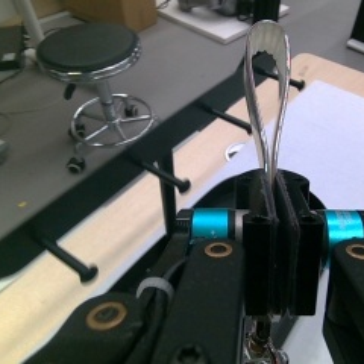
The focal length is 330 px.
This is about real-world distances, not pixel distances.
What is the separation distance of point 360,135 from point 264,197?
458 mm

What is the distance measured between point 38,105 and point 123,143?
2.109 feet

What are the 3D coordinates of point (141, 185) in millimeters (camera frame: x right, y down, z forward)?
(-52, 5, 463)

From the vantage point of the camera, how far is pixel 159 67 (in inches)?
72.61

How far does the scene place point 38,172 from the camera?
137.1 cm

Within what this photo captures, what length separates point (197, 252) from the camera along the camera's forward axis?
0.234 feet

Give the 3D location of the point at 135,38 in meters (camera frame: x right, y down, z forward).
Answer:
(-0.147, -0.474, 1.126)

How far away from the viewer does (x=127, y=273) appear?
327 mm

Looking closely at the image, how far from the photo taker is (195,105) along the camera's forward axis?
227mm

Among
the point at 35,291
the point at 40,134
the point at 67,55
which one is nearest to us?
the point at 35,291

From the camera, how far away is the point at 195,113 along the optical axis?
0.754 ft

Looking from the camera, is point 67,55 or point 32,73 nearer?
point 67,55

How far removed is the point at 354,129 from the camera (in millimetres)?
478

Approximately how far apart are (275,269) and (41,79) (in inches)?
77.08

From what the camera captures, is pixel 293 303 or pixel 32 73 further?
pixel 32 73

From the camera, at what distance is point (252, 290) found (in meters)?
0.083

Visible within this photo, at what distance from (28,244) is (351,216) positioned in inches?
5.93

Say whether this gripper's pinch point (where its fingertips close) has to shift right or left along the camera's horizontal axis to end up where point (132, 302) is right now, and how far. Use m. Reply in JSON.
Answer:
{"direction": "left", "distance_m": 0.037}

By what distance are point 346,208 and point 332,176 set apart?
0.054 meters

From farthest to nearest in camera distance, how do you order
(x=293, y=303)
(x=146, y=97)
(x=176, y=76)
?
(x=176, y=76) → (x=146, y=97) → (x=293, y=303)

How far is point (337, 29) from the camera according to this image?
206.4 centimetres

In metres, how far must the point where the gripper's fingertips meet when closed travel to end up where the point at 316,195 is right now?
0.325

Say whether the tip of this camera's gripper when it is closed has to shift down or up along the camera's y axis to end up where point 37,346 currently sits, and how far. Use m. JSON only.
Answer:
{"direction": "down", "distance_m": 0.146}

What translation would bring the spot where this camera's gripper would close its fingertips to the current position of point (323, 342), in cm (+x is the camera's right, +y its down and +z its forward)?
(10.3, 14.2, 17.7)

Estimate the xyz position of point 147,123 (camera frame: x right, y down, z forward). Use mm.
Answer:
(-139, -252, 1464)

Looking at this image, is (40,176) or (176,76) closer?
(40,176)

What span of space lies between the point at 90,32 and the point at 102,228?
0.956 m
